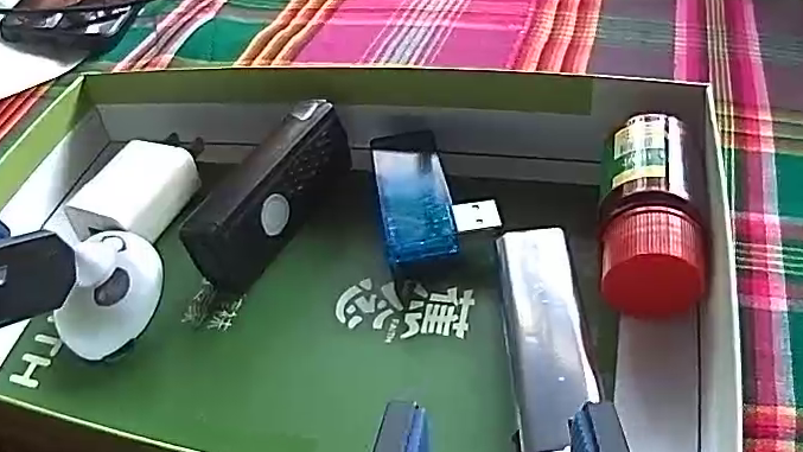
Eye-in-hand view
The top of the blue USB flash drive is 1.8 cm above the tabletop.
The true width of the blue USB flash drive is 2.2 cm.
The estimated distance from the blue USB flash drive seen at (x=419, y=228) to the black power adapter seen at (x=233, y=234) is 5.5 cm.
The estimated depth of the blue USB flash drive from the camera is 21.0 cm.
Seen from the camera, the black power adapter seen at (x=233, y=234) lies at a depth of 20.5 cm.
